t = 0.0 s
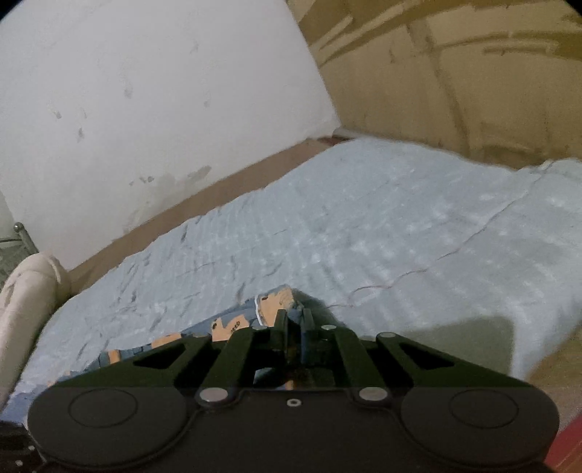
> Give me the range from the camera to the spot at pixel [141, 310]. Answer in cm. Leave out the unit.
39.4
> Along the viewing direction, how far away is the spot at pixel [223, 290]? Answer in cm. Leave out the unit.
33.8
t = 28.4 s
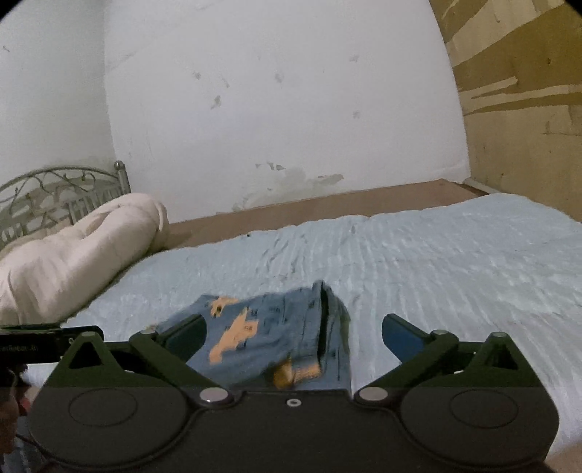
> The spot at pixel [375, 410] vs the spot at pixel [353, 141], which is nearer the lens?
spot at pixel [375, 410]
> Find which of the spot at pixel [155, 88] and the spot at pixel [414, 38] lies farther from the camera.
spot at pixel [155, 88]
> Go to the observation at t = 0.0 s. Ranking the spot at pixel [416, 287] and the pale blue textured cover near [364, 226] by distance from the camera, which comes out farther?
pale blue textured cover near [364, 226]
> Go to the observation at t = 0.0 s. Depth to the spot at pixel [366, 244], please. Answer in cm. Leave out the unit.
29.0
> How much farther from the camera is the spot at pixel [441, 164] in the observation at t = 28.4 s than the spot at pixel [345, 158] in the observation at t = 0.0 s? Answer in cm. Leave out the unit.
74.9
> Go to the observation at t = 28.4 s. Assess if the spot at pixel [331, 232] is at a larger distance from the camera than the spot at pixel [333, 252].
Yes
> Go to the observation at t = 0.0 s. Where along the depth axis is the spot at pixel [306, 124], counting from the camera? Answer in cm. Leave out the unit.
134.8
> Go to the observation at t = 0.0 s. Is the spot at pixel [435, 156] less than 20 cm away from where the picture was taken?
No
